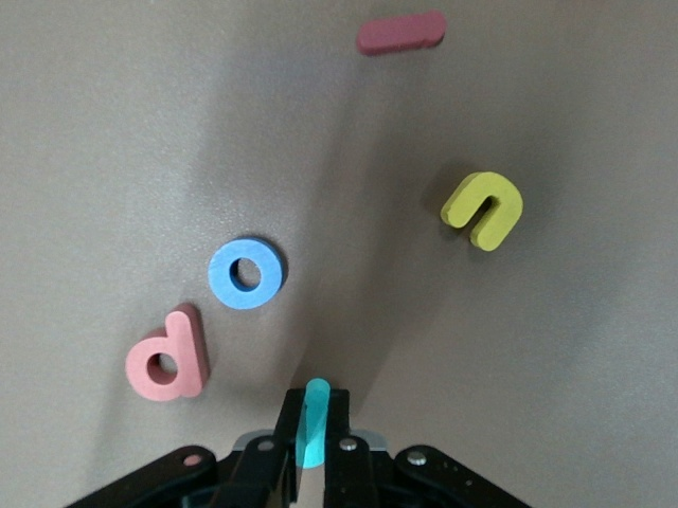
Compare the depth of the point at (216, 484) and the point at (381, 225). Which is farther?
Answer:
point at (381, 225)
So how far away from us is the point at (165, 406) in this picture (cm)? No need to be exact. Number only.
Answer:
15
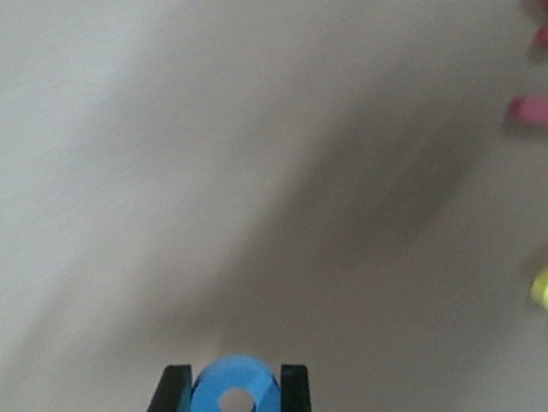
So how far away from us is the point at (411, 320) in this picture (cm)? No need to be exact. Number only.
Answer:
21
